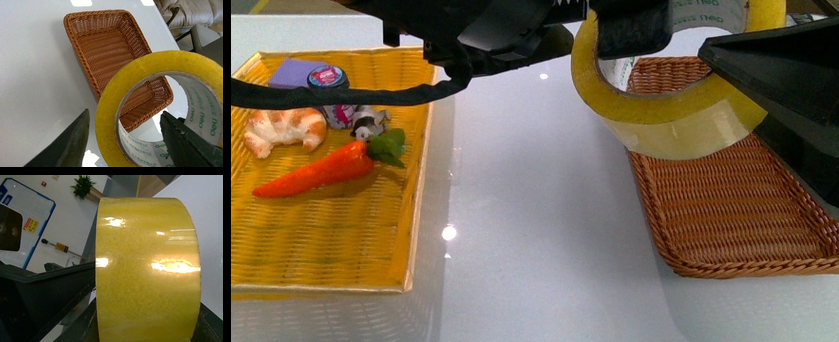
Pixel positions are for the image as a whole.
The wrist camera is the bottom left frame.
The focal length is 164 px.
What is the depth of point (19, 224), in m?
0.163
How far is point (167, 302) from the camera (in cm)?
7.3
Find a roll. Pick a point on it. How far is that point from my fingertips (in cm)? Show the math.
Where the fingertips would meet: at (144, 297), depth ≈ 10.0 cm
Roll: at (146, 283), depth ≈ 7.3 cm
Forward = object depth - fingertip depth = 7.3 - 10.0 = -2.7 cm
Right of the fingertips ≈ -0.1 cm
Down from the fingertips ≈ -1.3 cm
Straight-line distance = sqrt(forward^2 + right^2 + down^2) = sqrt((-2.7)^2 + (-0.1)^2 + (-1.3)^2) = 3.0 cm
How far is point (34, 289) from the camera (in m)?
0.114
